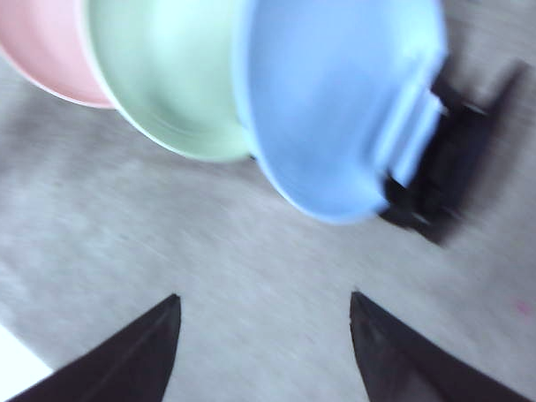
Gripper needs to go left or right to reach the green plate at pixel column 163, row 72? Measured against the claw, the green plate at pixel column 163, row 72 lies left.
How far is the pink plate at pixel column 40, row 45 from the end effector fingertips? Measured from the fingertips, the pink plate at pixel column 40, row 45 is 38.0 centimetres away.
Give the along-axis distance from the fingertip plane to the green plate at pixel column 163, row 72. To be level with the green plate at pixel column 163, row 72, the gripper must still advance 24.8 centimetres.
